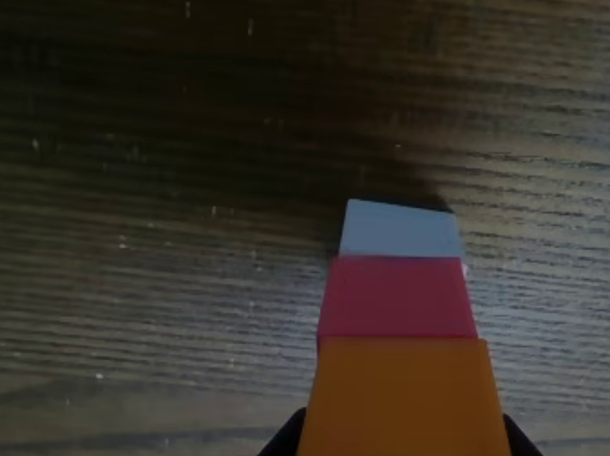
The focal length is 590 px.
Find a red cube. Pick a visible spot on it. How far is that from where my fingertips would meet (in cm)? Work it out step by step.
Where the fingertips would meet: pixel (395, 446), depth: about 9.6 cm
Red cube: pixel (393, 301), depth: about 10.2 cm
Ahead = object depth - fingertip depth = 10.2 - 9.6 = 0.6 cm
Right of the fingertips: about 0.0 cm
Down from the fingertips: about -2.3 cm
Straight-line distance = sqrt(ahead^2 + right^2 + down^2) = sqrt(0.6^2 + 0.0^2 + (-2.3)^2) = 2.4 cm
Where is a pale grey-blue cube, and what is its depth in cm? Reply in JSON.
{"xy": [402, 228], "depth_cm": 13.1}
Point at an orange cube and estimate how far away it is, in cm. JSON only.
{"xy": [404, 453], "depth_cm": 7.3}
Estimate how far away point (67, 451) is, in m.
0.168
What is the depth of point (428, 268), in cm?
11.1
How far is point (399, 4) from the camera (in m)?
0.121
